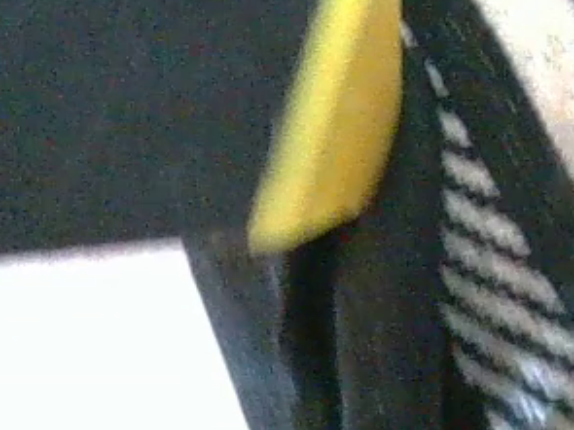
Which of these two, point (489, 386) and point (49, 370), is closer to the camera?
point (489, 386)

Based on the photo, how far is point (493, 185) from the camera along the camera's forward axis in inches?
4.06

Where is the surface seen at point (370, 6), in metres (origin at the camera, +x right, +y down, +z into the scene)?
(0.008, -0.020, 0.073)

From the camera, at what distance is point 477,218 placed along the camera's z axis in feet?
0.341

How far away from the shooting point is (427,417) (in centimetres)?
9.5

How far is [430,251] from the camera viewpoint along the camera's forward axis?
10.1cm

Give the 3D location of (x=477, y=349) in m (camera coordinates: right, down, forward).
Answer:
(0.026, 0.018, 0.103)

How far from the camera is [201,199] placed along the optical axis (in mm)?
63

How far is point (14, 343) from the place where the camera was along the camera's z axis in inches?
6.84

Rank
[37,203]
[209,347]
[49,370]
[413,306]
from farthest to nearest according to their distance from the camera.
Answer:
[49,370] > [209,347] > [413,306] > [37,203]

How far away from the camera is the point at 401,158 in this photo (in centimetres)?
10.0

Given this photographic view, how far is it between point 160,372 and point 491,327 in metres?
0.068

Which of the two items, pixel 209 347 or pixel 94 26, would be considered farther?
pixel 209 347

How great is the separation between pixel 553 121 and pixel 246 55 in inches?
2.00

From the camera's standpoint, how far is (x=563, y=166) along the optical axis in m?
0.097

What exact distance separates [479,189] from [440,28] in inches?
0.94

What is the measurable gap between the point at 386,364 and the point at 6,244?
0.054 metres

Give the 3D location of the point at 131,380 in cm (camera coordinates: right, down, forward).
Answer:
(-3.0, 3.2, 14.9)

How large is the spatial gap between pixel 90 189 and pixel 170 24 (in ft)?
0.046

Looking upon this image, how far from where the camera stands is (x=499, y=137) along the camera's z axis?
10.3cm

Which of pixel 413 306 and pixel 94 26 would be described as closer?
pixel 94 26

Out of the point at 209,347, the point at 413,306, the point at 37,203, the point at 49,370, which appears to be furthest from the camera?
the point at 49,370
